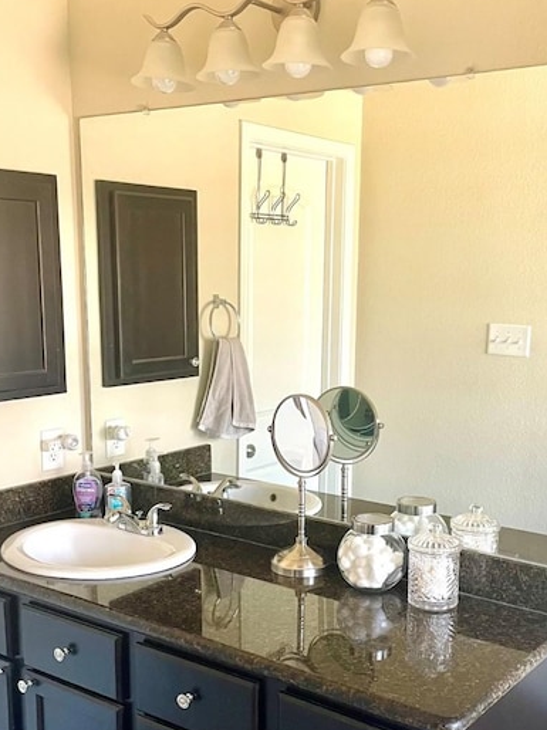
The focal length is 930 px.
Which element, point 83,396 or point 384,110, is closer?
point 384,110

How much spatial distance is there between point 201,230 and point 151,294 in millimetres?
254

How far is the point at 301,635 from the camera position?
179 centimetres

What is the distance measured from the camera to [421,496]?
82.8 inches

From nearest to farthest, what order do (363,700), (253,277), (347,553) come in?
(363,700), (347,553), (253,277)

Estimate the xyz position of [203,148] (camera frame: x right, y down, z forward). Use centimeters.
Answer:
(-18, -55, 245)

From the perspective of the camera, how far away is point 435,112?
2037 mm

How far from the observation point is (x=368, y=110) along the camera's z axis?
2143 mm

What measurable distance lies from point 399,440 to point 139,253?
954 millimetres

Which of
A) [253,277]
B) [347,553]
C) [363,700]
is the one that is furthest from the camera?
[253,277]

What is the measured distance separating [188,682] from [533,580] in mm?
738

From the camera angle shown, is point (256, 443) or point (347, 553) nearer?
point (347, 553)

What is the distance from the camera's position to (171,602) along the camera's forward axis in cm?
196

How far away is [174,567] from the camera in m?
2.17

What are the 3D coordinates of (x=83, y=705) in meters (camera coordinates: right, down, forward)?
(-0.42, 0.75, 2.01)

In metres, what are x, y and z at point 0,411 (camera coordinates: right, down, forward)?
(-0.73, 0.13, 2.52)

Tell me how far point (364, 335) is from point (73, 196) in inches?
38.8

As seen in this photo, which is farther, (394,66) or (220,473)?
(220,473)

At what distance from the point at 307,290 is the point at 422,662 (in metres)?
0.99

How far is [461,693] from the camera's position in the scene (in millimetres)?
1517

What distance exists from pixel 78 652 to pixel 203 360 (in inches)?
34.0

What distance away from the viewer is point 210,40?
2.23 meters

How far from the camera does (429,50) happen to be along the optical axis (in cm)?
198
